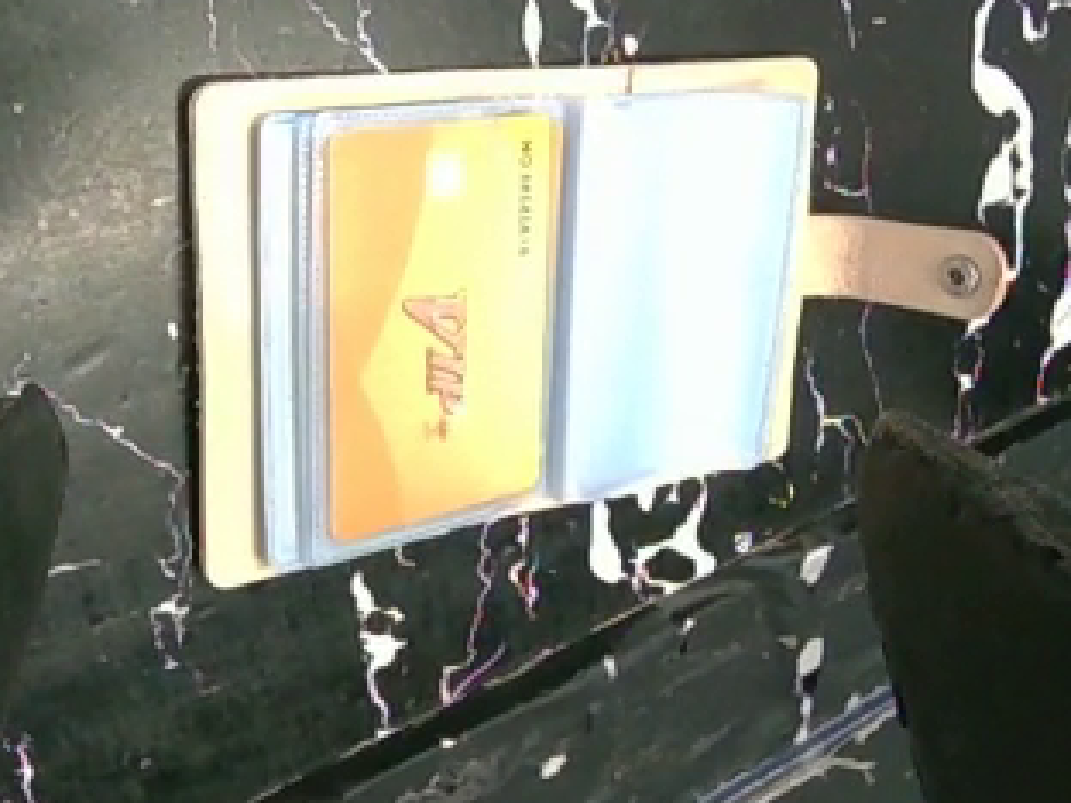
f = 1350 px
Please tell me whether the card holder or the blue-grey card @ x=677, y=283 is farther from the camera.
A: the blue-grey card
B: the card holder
A
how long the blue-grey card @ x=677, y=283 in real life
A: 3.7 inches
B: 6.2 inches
A
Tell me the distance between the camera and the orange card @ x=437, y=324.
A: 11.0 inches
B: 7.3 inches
A
